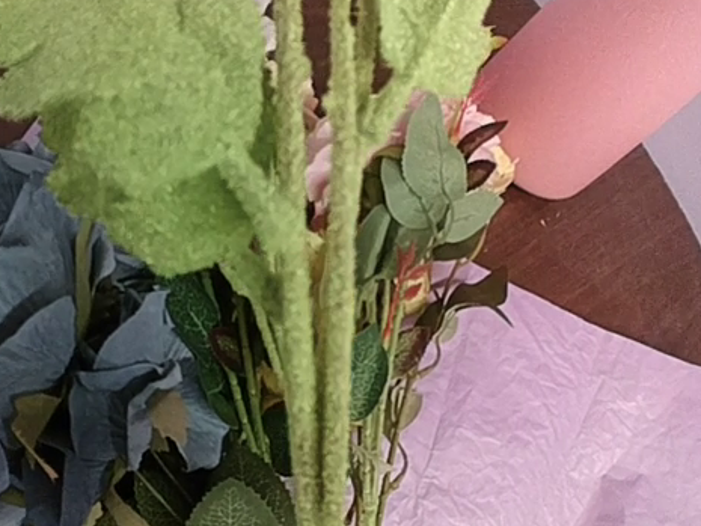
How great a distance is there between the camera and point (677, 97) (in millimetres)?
266

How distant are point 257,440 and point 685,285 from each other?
17.84 inches

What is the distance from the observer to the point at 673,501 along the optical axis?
29.1 cm

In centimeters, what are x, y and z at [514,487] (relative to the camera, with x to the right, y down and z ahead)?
(10.2, 13.5, 27.8)

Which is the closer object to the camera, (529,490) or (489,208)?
(489,208)

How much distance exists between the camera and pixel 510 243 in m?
0.354

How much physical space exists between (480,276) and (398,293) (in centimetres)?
11.6

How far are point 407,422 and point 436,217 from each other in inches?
4.41

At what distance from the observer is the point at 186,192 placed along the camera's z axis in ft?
0.223

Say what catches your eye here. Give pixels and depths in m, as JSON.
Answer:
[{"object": "dusty blue bloom", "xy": [47, 366], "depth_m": 0.111}]

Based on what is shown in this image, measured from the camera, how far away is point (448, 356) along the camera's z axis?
297 millimetres

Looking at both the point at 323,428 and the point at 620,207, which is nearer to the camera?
the point at 323,428

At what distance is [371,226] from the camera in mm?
220

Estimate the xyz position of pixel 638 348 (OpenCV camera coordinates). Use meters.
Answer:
(0.222, 0.061, 0.345)

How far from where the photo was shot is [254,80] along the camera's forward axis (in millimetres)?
66

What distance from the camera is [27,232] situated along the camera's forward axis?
119 millimetres

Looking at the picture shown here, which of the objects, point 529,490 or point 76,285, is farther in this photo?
point 529,490

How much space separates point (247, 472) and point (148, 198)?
0.136 m
